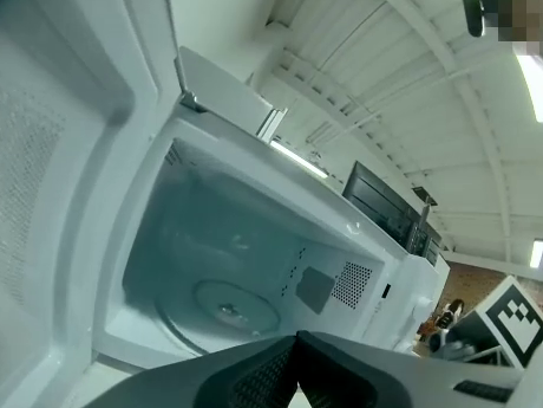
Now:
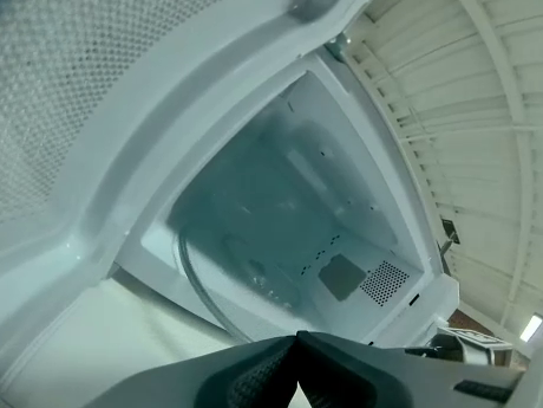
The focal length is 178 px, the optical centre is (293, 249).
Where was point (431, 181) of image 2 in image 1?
[392, 156]
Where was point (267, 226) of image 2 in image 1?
[233, 263]
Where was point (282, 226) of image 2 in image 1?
[247, 258]
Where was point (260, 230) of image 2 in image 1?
[227, 268]
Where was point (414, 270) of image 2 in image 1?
[376, 263]
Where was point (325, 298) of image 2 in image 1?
[305, 315]
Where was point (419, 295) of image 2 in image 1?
[390, 284]
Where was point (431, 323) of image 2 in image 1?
[413, 307]
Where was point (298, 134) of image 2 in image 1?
[219, 177]
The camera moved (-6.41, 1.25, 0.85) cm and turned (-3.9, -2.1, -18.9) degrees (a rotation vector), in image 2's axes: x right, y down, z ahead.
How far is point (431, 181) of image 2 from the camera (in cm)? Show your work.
Same point in image 1: (392, 156)
Lens distortion: too large to triangulate
Depth ~ 221.6 cm
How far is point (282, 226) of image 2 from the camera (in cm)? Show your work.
Same point in image 1: (247, 258)
Lens distortion: small
Corrected for the turn = (247, 258) rotated by (3.9, 2.1, 18.9) degrees = (255, 232)
Disparity in x = 255 - 282 = -27 px
Pixels from centre = 255 - 293 = -38 px
Depth = (focal length * move right - pixels from centre * move ahead) / disparity = (178 * (-6.41) - (-38) * 0.85) / (-27) = (-1140.98 - (-32.3)) / (-27) = -1108.68 / (-27) = 41.1 cm
